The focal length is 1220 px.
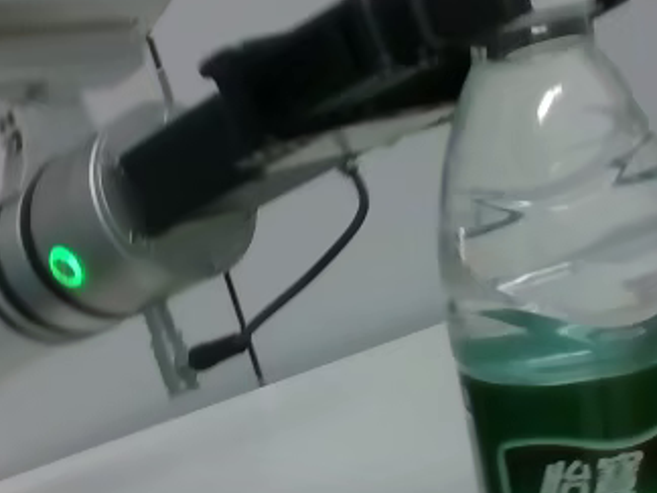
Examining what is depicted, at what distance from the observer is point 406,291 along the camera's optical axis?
816mm

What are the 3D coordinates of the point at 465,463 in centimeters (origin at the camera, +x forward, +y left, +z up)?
(60.9, -6.9, -10.9)

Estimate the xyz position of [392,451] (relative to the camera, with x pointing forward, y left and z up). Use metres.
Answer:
(0.646, -0.034, -0.109)

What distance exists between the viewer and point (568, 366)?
309 mm

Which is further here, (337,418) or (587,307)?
(337,418)

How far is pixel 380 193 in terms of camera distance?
0.79 meters

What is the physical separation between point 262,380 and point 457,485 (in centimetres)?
24.6

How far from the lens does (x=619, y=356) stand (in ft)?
1.00

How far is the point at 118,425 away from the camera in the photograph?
78.3cm

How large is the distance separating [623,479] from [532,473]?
0.93 inches

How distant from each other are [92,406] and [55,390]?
0.03 metres

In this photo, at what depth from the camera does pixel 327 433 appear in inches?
27.34

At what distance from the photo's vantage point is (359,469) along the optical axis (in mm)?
639

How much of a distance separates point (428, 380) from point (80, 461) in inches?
8.68

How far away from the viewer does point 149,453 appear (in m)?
0.74

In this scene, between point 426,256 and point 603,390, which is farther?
point 426,256

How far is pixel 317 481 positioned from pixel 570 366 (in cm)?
35.0

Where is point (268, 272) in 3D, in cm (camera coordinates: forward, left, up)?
(79.3, 3.9, -1.7)

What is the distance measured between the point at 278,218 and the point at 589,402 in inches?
19.25

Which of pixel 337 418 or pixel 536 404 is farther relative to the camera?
pixel 337 418

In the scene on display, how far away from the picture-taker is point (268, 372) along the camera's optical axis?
81.0 centimetres
